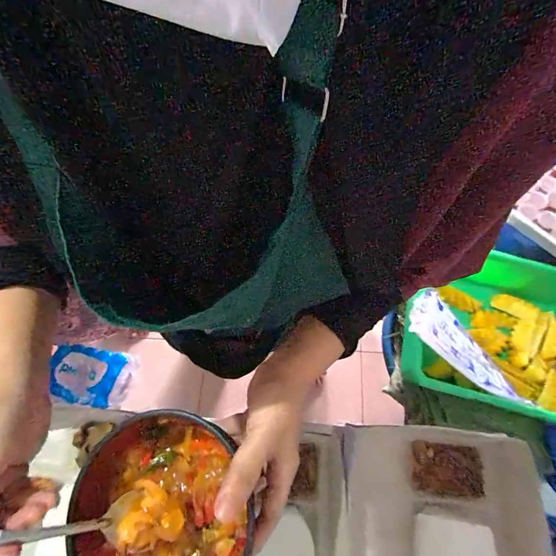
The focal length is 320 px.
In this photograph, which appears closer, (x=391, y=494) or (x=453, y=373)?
(x=391, y=494)

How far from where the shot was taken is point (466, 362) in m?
0.546

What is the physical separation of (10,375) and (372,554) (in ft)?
1.425

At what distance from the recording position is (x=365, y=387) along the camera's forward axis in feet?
3.594

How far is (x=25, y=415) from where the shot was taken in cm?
24.8

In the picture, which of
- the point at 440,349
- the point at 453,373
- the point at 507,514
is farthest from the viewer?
the point at 453,373

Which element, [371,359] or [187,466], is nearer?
[187,466]

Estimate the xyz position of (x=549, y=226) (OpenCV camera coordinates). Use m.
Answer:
(0.543, -0.102, 0.639)

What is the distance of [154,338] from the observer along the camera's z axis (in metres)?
1.260

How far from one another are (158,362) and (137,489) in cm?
106.2

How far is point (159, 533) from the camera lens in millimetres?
244

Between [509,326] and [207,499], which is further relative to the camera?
[509,326]

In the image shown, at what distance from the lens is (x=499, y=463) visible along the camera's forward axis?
402 mm

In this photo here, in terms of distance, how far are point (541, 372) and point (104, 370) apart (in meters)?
1.159

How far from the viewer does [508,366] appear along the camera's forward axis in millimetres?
662

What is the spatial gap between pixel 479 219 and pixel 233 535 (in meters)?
0.305

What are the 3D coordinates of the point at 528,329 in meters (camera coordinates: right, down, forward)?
(0.542, 0.113, 0.694)

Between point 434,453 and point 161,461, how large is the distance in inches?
13.33

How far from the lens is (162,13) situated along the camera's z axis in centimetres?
10.3

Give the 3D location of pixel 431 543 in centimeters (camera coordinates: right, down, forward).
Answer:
(18.2, 31.4, 38.0)

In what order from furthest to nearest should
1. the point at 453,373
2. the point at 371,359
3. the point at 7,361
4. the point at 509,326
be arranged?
the point at 371,359, the point at 509,326, the point at 453,373, the point at 7,361

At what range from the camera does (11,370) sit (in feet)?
0.842

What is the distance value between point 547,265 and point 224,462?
0.735m
